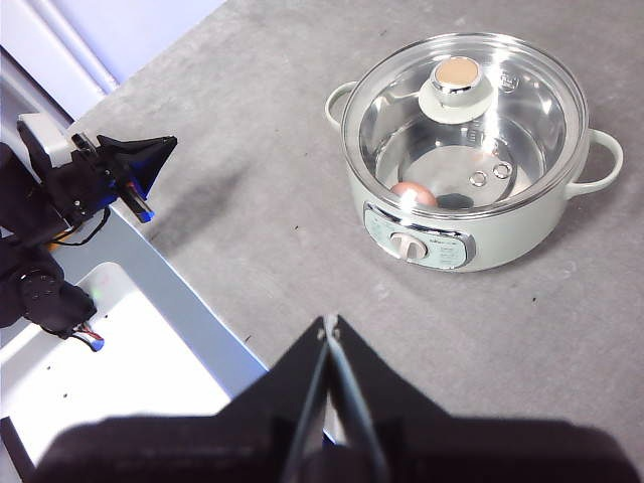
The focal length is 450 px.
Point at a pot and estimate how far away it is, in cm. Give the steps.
Pixel: (503, 247)
Edges: (359, 215), (576, 81)
Apparent size = sqrt((576 - 359)^2 + (215 - 81)^2) = 255 px
Real size: about 24.9 cm
Distance = focal length * real size / apparent size = 450 * 24.9 / 255 = 43.9 cm
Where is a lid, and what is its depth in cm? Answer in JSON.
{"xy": [513, 112], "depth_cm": 51.5}
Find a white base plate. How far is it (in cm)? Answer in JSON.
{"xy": [122, 373], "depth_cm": 55.3}
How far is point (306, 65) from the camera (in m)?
0.752
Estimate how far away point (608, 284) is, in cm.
48.7
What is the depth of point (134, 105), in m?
0.791
